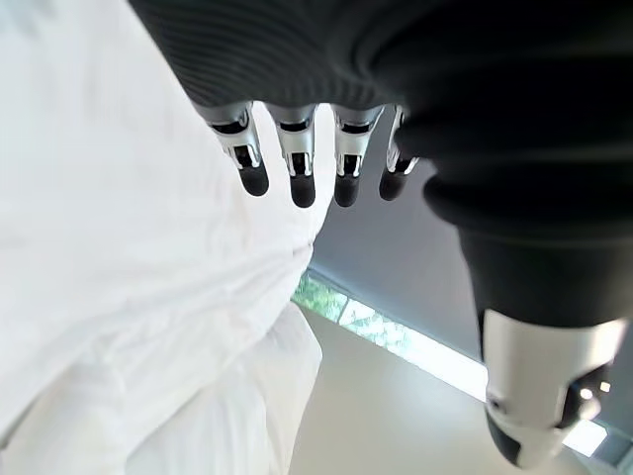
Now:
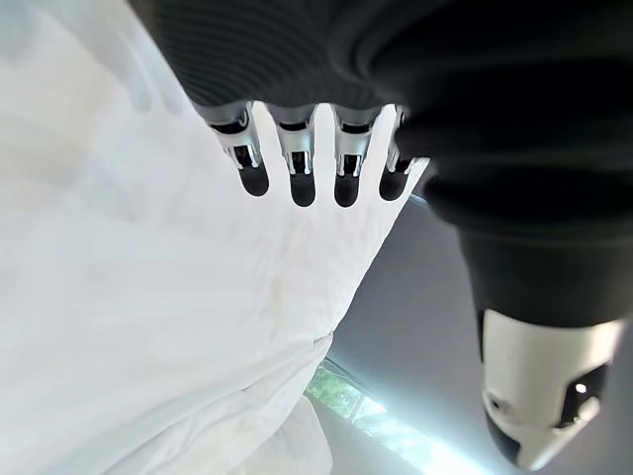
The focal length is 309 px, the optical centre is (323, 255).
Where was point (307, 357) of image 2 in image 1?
[288, 267]
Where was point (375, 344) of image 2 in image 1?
[356, 254]
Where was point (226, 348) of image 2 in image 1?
[197, 253]
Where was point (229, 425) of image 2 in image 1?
[218, 325]
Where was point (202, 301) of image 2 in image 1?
[156, 202]
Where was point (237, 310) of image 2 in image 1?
[200, 214]
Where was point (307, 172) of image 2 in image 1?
on the gripper
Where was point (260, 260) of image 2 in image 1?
[214, 161]
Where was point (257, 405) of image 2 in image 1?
[243, 308]
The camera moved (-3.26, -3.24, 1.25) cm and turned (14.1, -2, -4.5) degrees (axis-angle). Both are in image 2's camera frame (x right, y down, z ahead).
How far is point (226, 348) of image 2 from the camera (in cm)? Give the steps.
Match in image 1: (197, 253)
Lens distortion: small
Corrected for the turn = (197, 253) rotated by (-14.1, 2, 4.5) degrees = (204, 320)
Parallax in y = 320 - 348 = -28 px
Pixels from centre = 320 - 255 = 65 px
Depth = (focal length × move down - pixels from centre × move ahead) / parallax = (309 × (-3.24) - 65 × 1.25) / (-28) = (-1001.16 - 81.25) / (-28) = -1082.41 / (-28) = 38.7 cm
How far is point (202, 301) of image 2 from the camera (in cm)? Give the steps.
Match in image 1: (156, 202)
Lens distortion: small
Corrected for the turn = (156, 202) rotated by (-14.1, 2, 4.5) degrees = (174, 267)
Parallax in y = 267 - 301 = -34 px
Pixels from centre = 267 - 255 = 12 px
Depth = (focal length × move down - pixels from centre × move ahead) / parallax = (309 × (-3.24) - 12 × 1.25) / (-34) = (-1001.16 - 15) / (-34) = -1016.16 / (-34) = 29.9 cm
